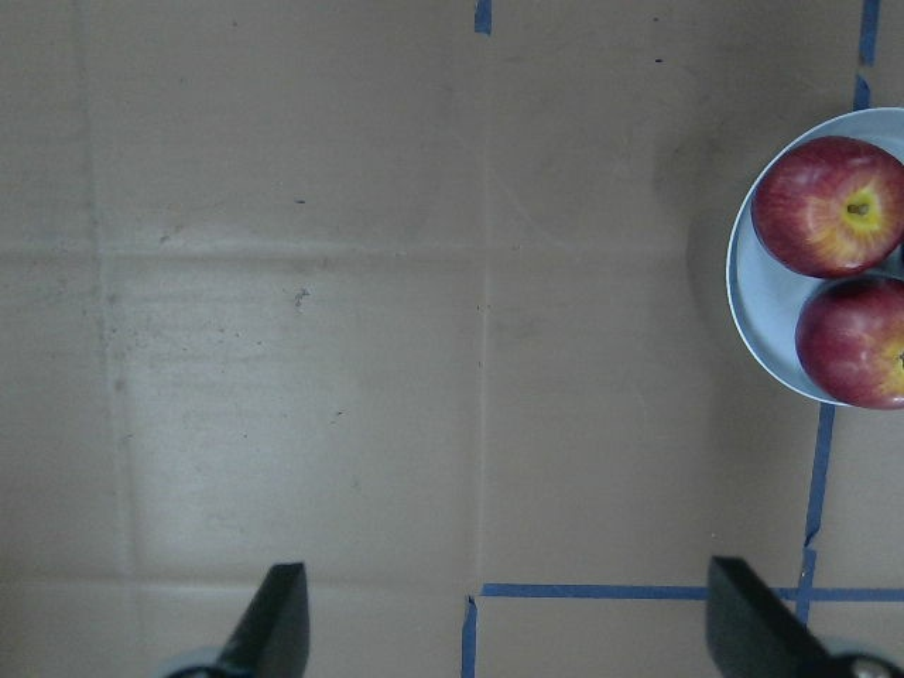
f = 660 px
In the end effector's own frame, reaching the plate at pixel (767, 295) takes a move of 18.0 centimetres right, 6.0 centimetres up and 25.7 centimetres forward.
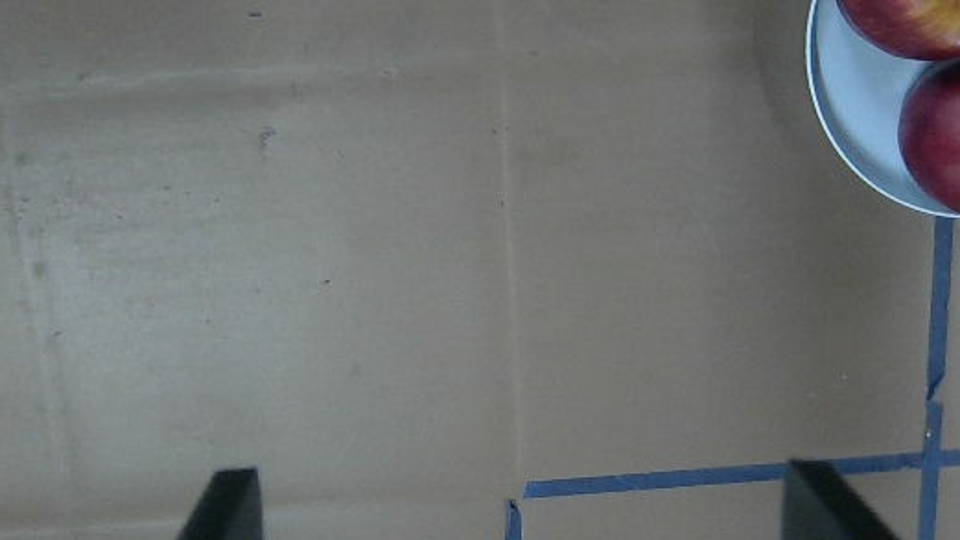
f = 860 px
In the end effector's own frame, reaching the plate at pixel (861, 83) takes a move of 18.5 centimetres right, 7.7 centimetres up and 26.9 centimetres forward.
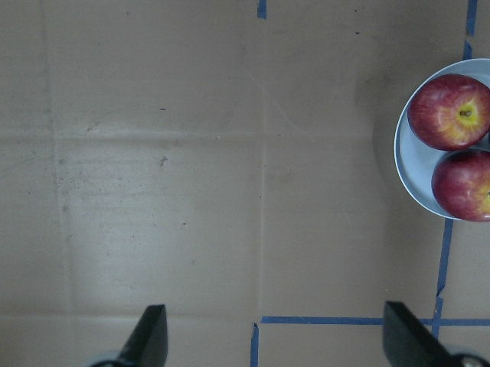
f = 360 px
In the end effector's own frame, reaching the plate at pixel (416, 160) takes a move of 18.0 centimetres right, 6.0 centimetres up and 25.7 centimetres forward.
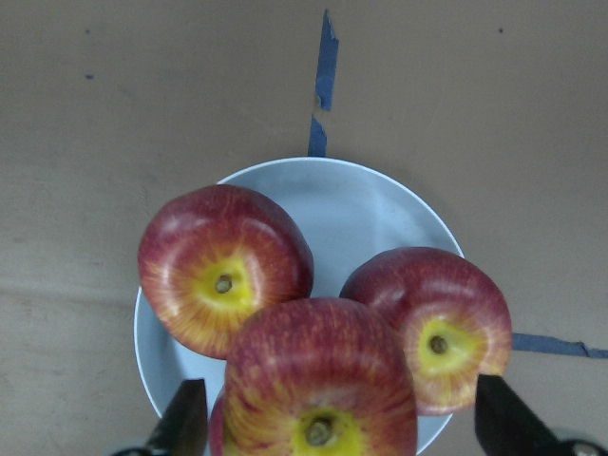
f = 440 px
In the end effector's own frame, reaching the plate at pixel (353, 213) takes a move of 1.3 centimetres right, 5.8 centimetres up and 8.4 centimetres forward.
